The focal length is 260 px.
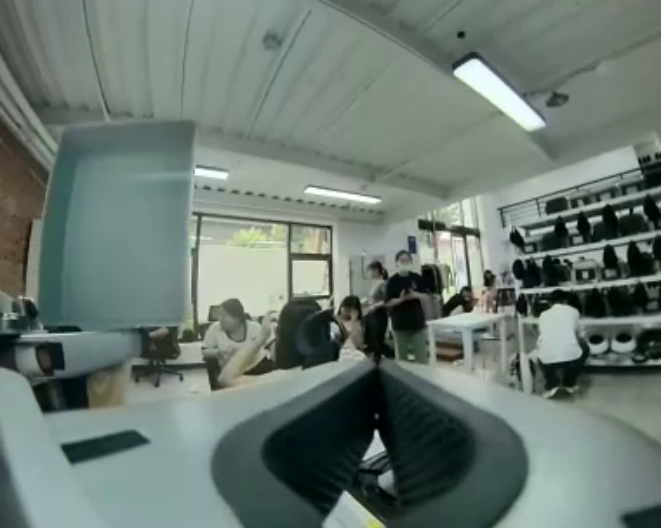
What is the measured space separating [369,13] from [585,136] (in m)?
3.219

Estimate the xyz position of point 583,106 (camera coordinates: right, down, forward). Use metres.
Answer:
(2.629, -1.624, 1.668)

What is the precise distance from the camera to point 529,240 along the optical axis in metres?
2.648

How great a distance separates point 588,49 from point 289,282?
17.629 ft

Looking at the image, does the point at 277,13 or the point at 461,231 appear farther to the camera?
the point at 461,231

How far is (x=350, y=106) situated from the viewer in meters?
2.223

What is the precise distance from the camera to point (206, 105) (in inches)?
87.24

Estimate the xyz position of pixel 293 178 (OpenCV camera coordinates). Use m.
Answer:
(-0.596, -1.296, 3.899)

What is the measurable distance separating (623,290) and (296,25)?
3.741 meters

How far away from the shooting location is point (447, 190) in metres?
4.210

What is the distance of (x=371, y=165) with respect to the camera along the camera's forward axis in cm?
348.5

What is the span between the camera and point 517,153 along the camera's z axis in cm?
279.2

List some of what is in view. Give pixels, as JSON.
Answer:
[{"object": "pan", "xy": [117, 224]}]

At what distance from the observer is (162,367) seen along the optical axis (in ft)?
11.973

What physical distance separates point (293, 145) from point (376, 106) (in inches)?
46.41

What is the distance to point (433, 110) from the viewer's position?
2.150 metres

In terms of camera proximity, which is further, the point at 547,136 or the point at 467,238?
the point at 467,238

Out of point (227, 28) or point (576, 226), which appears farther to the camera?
point (576, 226)
